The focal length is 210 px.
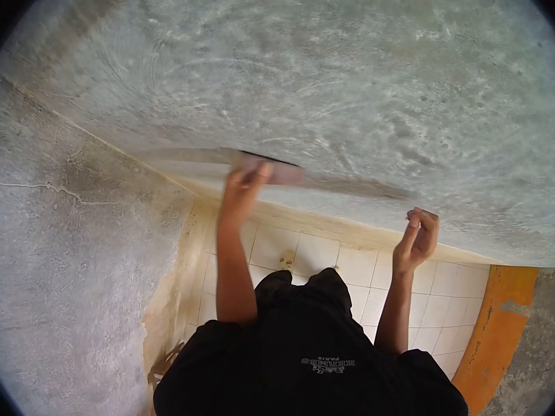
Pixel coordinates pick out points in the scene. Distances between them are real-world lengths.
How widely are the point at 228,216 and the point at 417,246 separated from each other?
324mm

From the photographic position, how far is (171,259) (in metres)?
1.082

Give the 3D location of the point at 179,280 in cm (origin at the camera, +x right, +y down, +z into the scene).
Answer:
(-64.7, 47.3, 124.6)

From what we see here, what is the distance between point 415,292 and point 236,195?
168.1 centimetres

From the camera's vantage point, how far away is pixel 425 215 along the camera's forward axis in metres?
0.262

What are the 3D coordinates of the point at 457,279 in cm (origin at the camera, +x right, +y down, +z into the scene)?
(163.5, 63.1, 133.8)

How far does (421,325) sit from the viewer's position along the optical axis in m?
1.285

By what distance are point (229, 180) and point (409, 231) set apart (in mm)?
305

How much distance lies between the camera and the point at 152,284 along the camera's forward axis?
912mm

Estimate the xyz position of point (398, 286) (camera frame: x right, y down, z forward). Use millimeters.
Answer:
(226, 145, 331)

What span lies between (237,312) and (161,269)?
31.61 inches

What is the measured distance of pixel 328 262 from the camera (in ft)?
4.783

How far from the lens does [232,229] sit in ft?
1.201

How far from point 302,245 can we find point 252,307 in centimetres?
109.9

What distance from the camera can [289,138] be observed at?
257 millimetres

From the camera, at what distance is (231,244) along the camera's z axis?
1.213 feet

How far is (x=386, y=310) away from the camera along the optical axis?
0.363 meters

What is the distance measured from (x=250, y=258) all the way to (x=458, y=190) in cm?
136.8
